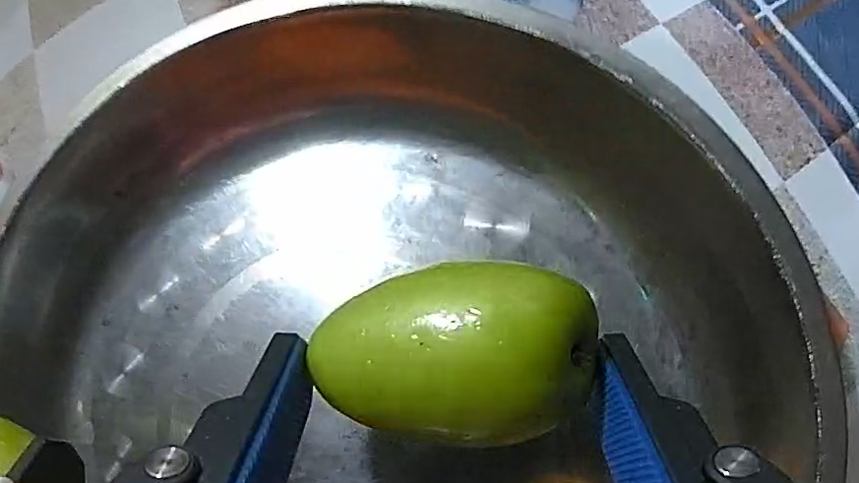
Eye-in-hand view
Looking at the picture, is the green fruit seen at x=455, y=352 down or up from the polished steel bowl seen at x=301, y=149? Just say which.

Down.

To be at the green fruit seen at x=455, y=352, must the polished steel bowl seen at x=301, y=149 go farther from the camera or closer to it?

Closer.

Pretend the robot grabs the polished steel bowl seen at x=301, y=149 and brings it to the green fruit seen at x=455, y=352. Does the gripper carry it left or right in the frame?

Right.

Is the green fruit seen at x=455, y=352 too wide to fit between gripper fingers opened all the way to 2 cm? Yes or no?

Yes.

